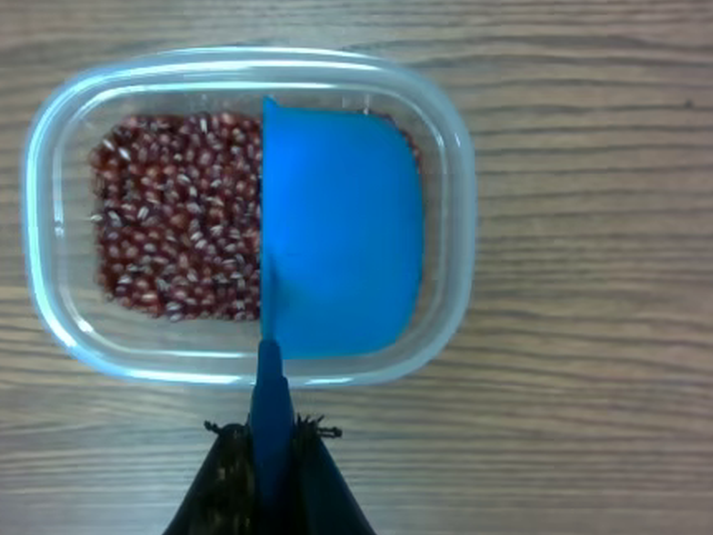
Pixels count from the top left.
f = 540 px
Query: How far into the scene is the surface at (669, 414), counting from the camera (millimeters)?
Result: About 287 millimeters
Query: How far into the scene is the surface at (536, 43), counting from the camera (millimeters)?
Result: About 253 millimeters
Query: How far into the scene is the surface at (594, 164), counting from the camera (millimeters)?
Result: About 264 millimeters
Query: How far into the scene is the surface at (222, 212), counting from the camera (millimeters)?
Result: About 221 millimeters
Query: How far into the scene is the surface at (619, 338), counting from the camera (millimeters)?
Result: About 279 millimeters
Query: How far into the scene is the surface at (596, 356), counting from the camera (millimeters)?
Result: About 280 millimeters
